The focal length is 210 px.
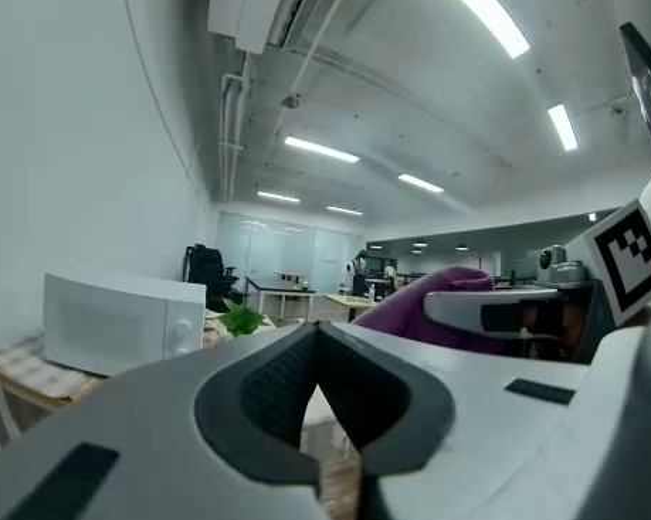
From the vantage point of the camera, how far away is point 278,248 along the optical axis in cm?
584.3

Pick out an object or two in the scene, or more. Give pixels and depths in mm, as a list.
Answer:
- microwave (122, 322): 411 mm
- cloth (402, 309): 176 mm

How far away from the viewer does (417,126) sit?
304.1cm

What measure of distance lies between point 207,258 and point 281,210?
360.6cm

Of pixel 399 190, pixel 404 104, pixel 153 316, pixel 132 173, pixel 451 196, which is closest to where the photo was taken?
pixel 153 316

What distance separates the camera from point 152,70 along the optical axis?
77.8 centimetres

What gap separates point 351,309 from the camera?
2686mm

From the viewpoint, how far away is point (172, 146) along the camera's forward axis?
161.6 centimetres

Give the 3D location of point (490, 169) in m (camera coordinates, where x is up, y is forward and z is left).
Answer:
(1.775, 3.702, -3.554)

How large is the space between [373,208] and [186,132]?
17.454 ft

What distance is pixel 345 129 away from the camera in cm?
344.1

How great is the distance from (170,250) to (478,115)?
4.739 m

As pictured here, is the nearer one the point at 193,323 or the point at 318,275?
the point at 193,323

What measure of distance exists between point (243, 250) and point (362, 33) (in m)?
5.373

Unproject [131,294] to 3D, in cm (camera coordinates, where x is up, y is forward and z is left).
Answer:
(-10.6, 42.2, 47.6)

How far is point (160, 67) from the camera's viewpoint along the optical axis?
2.781 feet

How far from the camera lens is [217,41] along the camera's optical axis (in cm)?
136.3

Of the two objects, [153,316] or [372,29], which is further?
[372,29]
